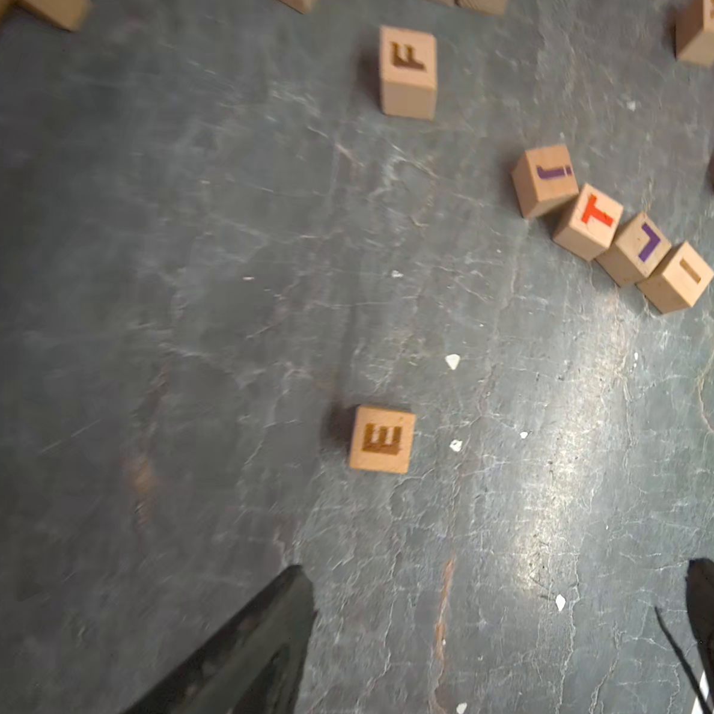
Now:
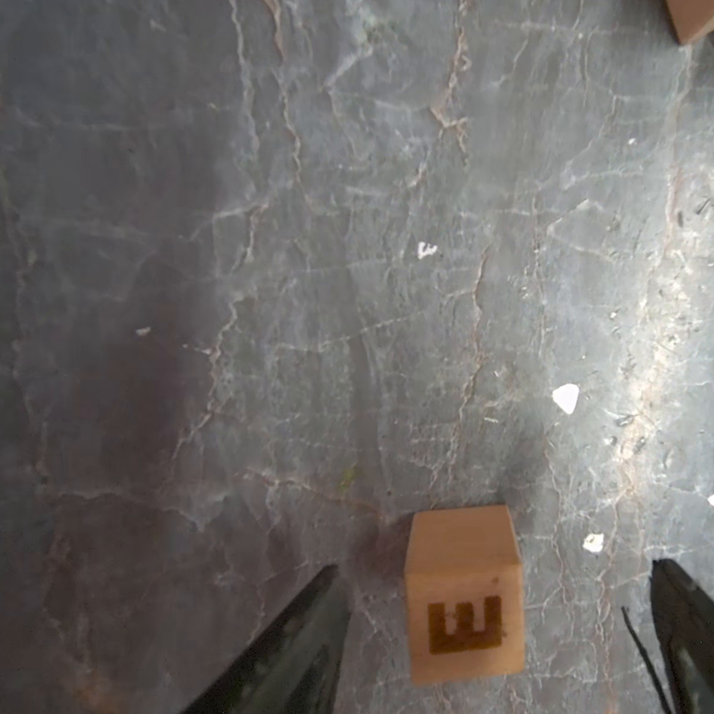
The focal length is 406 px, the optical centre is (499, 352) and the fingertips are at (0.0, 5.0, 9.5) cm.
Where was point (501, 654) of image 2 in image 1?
[396, 460]
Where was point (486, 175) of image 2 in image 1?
[431, 249]
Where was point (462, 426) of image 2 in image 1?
[397, 363]
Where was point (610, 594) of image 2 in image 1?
[461, 479]
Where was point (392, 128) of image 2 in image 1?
[393, 220]
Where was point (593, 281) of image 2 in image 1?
[474, 307]
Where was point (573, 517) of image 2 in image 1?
[446, 427]
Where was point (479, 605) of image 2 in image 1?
[391, 430]
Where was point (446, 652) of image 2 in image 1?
[369, 452]
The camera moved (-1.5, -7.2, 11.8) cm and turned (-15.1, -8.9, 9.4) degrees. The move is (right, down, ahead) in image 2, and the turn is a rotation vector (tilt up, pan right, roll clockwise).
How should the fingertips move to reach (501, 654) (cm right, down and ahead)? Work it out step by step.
Match in image 1: (396, 460)
Lens distortion: small
Corrected for the turn = (396, 460) rotated by (15.1, 8.9, -9.4) degrees = (473, 359)
Parallax in y = 359 - 654 = -295 px
Pixels from centre = 359 - 352 = 7 px
Depth = (focal length · move down - pixels from centre · move ahead) / parallax = (406 · (-7.2) - 7 · 11.8) / (-295) = (-2923.2 - 82.6) / (-295) = -3005.8 / (-295) = 10.2 cm
Right of the camera ≈ 0.1 cm
Down from the camera ≈ 7.1 cm
From the fingertips = (right, down, depth) - fingertips = (0.1, 7.1, 10.2) - (0.0, 5.0, 9.5) = (0.1, 2.1, 0.7) cm
Between the fingers? no
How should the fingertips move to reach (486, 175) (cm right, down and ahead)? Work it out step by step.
Match in image 1: (431, 249)
Lens distortion: small, but non-square pixels can throw off triangulation
Depth by eye ≈ 11.4 cm
Right of the camera ≈ -0.4 cm
Down from the camera ≈ -4.7 cm
From the fingertips = (right, down, depth) - fingertips = (-0.4, -4.7, 11.4) - (0.0, 5.0, 9.5) = (-0.4, -9.7, 1.9) cm
Between the fingers? no
